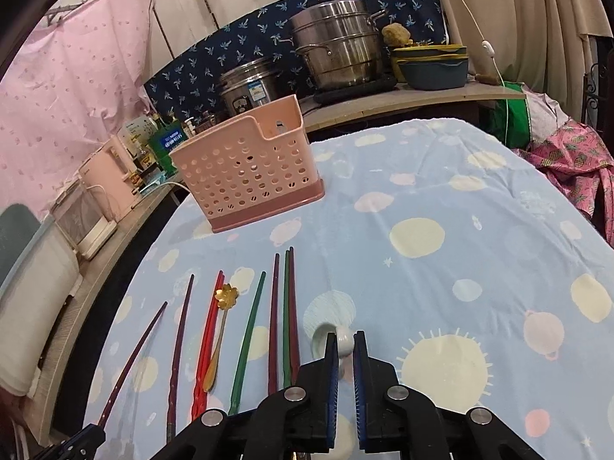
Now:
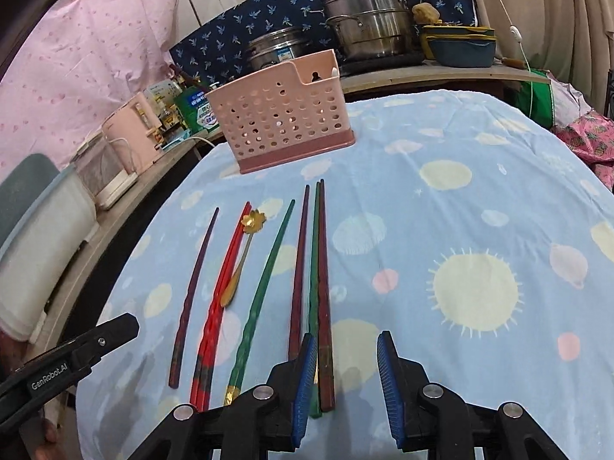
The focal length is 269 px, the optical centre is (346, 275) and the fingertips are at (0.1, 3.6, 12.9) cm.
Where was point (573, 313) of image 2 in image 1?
[545, 387]
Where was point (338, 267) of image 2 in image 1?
[310, 355]
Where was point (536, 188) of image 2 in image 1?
[513, 243]
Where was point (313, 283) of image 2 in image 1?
[286, 373]
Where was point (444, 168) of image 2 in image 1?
[416, 228]
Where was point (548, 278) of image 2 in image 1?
[521, 354]
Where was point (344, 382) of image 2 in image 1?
out of view
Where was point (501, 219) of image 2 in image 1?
[473, 291]
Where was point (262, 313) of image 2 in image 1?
[242, 403]
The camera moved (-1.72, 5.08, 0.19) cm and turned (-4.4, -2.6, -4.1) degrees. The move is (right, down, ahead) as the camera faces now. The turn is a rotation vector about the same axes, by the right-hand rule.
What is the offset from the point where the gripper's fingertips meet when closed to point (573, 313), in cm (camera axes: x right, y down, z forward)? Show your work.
In image 1: (545, 387)
Lens distortion: too large to triangulate
Depth by eye ≈ 12.9 cm
Right of the camera ≈ 15.1 cm
Down from the camera ≈ 2.5 cm
Offset = (right, down, depth) − fingertips = (15.1, 2.5, 12.9) − (0.1, 3.6, 12.9) = (15.0, -1.1, 0.0) cm
Would the fingertips close on that exact spot? no
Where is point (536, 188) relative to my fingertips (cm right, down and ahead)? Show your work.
In image 1: (513, 243)
Lens distortion: too large to triangulate
Depth by eye ≈ 20.5 cm
Right of the camera ≈ 18.7 cm
Down from the camera ≈ -8.5 cm
Offset = (right, down, depth) − fingertips = (18.7, -8.5, 20.5) − (0.1, 3.6, 12.9) = (18.6, -12.1, 7.6) cm
Would the fingertips close on that exact spot? no
